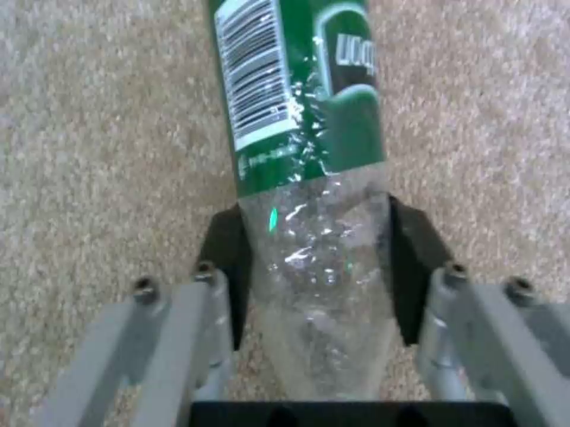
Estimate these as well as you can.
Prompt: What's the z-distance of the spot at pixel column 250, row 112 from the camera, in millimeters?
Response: 94 millimeters

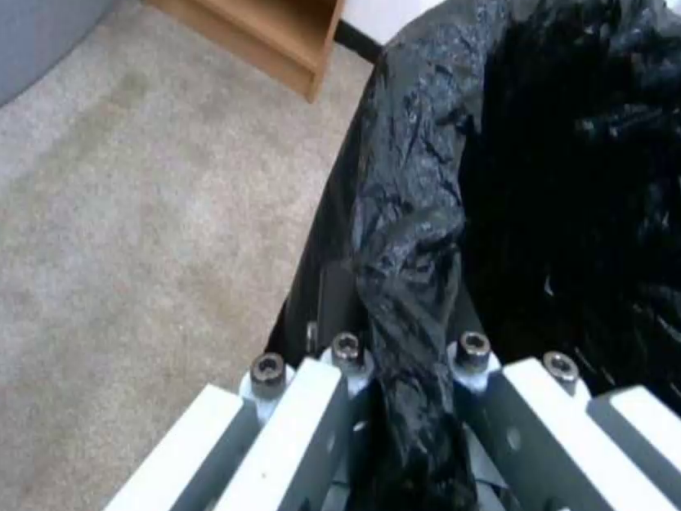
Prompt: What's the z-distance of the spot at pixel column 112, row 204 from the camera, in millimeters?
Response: 550 millimeters

